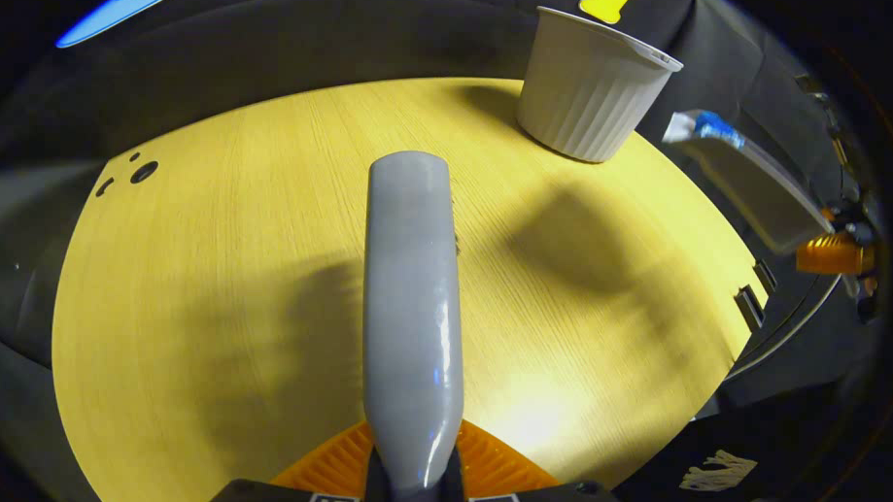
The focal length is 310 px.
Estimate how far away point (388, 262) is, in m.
0.121
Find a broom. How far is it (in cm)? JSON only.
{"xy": [411, 312], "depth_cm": 11.4}
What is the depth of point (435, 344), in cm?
11.1
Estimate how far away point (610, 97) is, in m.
0.259
